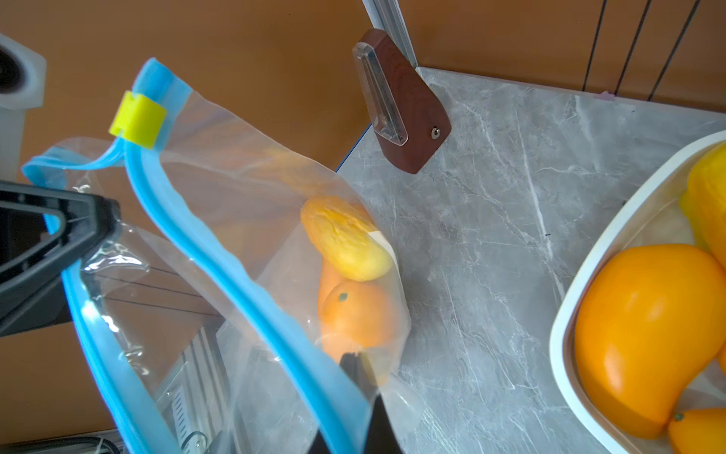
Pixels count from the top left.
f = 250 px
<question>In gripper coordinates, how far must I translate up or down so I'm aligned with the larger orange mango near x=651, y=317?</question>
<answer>Down 6.8 cm.</answer>
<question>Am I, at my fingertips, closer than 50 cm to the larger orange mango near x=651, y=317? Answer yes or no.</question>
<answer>Yes.</answer>
